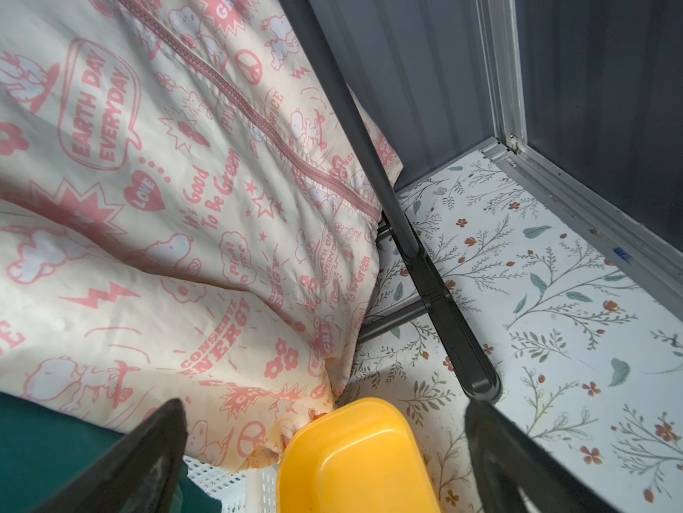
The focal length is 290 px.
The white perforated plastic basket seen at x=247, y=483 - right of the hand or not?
no

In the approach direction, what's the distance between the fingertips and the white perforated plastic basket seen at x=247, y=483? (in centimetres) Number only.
10.0

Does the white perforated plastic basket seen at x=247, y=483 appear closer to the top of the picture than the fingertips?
no

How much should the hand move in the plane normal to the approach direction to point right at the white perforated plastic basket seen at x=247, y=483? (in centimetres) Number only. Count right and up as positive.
[-8.5, -23.8]

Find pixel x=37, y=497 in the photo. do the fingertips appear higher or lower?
higher

